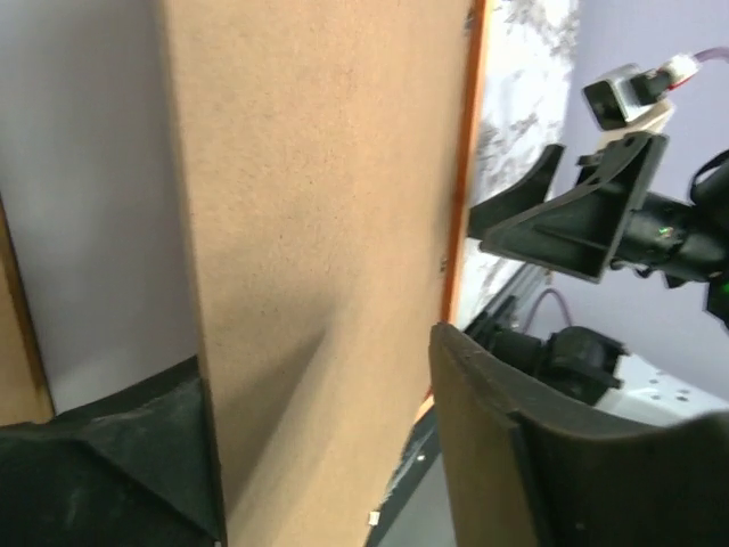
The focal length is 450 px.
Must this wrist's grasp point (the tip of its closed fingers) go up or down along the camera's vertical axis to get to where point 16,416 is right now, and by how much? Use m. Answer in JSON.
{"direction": "down", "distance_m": 0.025}

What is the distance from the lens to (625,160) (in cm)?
28.0

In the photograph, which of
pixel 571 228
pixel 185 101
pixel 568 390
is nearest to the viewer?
pixel 185 101

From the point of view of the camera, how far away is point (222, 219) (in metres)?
0.093

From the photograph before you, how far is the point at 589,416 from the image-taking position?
0.072 meters

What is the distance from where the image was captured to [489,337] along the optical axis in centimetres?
55.0

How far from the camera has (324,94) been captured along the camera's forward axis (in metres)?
0.127

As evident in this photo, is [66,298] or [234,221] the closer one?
[234,221]

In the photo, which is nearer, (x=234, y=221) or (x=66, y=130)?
(x=234, y=221)

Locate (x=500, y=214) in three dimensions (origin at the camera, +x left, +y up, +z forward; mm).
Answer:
(-118, 57, 393)

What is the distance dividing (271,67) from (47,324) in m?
0.112

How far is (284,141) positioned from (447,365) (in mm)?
71

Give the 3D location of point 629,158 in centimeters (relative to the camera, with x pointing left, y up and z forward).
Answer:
(-16.5, 7.5, 27.8)

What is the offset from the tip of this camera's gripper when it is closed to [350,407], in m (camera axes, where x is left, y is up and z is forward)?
(0.001, -0.039, 0.052)

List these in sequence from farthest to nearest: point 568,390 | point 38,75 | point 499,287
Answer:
point 499,287
point 568,390
point 38,75

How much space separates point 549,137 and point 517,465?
2.104 feet

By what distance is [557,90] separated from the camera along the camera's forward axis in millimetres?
596

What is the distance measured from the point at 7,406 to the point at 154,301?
5.5 centimetres

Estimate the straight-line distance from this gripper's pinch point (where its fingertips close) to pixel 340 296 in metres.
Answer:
0.022

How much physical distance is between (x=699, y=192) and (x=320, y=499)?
1.101 feet

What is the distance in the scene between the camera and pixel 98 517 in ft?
0.198

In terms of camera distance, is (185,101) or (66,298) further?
(66,298)

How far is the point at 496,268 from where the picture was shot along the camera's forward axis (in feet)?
1.786

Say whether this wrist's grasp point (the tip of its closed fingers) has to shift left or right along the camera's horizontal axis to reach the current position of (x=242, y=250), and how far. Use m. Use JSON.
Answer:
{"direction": "left", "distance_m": 0.022}

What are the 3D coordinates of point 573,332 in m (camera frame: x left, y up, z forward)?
(-0.240, -0.062, 0.517)

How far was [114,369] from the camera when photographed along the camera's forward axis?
166 millimetres

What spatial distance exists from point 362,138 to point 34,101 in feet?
0.328
